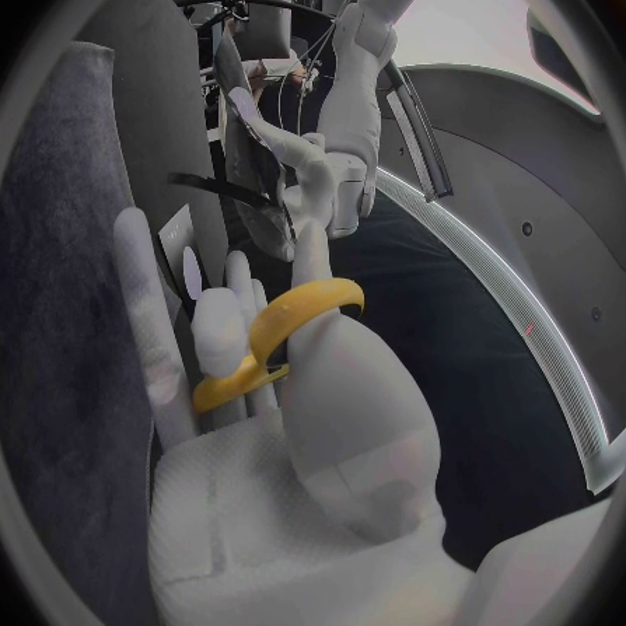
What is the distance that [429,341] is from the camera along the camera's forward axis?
0.935 m

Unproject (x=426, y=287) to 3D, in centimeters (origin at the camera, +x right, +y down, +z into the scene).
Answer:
(79.2, -14.3, 117.7)

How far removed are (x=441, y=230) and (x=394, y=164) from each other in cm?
82.6

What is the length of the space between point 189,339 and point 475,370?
4.000 feet

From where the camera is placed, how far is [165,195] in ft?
0.720

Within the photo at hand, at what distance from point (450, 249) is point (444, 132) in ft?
2.760

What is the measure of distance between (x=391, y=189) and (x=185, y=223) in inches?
91.03

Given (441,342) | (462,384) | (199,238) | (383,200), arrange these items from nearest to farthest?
(199,238) < (462,384) < (441,342) < (383,200)

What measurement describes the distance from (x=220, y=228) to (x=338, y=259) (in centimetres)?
94.1

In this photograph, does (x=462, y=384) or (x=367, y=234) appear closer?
(x=462, y=384)

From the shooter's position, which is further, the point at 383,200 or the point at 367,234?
the point at 383,200

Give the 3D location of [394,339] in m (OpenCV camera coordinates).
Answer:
(0.443, 0.115, 0.970)

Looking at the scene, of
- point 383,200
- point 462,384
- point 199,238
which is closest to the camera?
point 199,238

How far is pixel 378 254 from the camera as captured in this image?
139.1 centimetres

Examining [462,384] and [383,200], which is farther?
[383,200]

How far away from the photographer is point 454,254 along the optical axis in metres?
1.410

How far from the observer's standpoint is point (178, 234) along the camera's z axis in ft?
0.854

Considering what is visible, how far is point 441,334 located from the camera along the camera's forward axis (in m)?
0.949

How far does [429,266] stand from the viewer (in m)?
1.308

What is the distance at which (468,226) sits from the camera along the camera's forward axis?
1156 mm

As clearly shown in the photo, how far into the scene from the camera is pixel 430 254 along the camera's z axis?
140.6cm

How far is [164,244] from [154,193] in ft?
0.200

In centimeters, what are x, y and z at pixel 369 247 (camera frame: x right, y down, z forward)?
(44.8, -42.4, 144.2)
